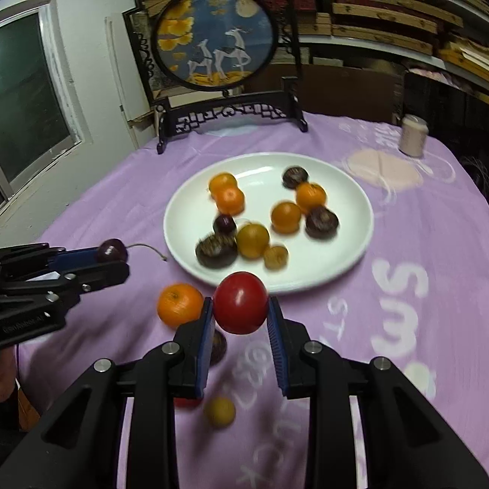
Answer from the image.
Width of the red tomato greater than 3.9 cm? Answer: nope
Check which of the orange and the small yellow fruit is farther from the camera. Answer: I think the orange.
